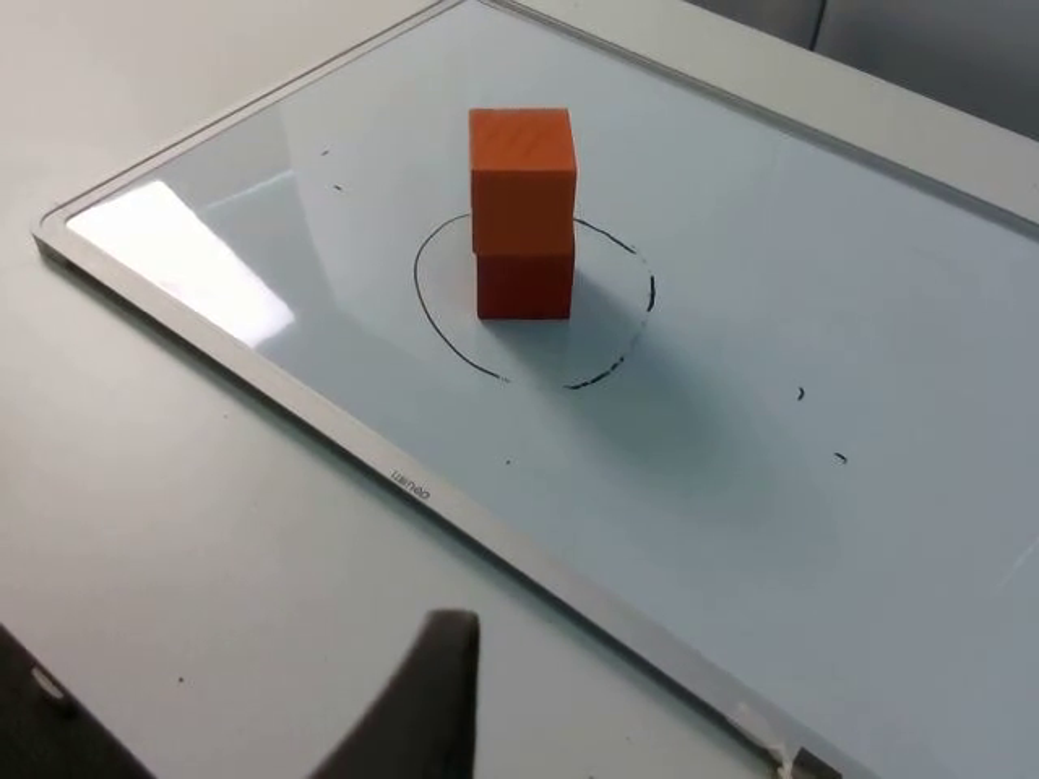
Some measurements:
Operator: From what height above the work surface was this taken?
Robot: It's 38.0cm up.
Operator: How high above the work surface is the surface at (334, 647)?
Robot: It's 0.0cm up.
